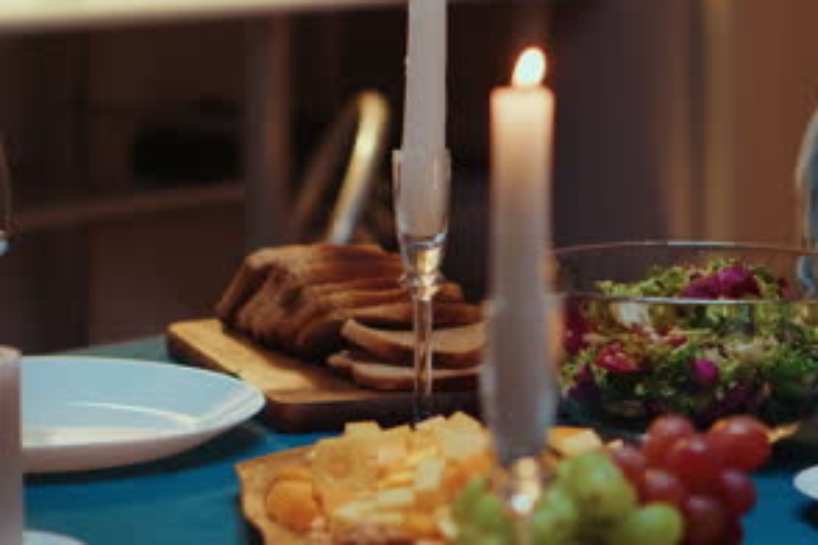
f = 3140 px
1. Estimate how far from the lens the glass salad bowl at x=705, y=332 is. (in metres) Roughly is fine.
2.10 metres
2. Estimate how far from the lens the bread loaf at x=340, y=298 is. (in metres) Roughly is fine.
2.40 metres
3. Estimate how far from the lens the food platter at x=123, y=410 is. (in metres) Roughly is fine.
2.27 metres
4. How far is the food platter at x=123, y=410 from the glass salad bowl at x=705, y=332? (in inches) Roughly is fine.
18 inches
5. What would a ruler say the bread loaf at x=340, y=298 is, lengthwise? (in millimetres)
199 millimetres
